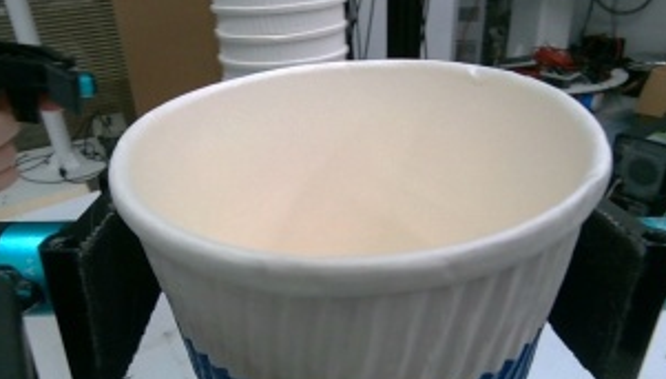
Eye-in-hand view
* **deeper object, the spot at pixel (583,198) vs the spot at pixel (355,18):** The spot at pixel (355,18)
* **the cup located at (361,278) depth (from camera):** 0.050 m
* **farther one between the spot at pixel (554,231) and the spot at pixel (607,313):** The spot at pixel (607,313)
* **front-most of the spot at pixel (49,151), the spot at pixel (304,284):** The spot at pixel (304,284)
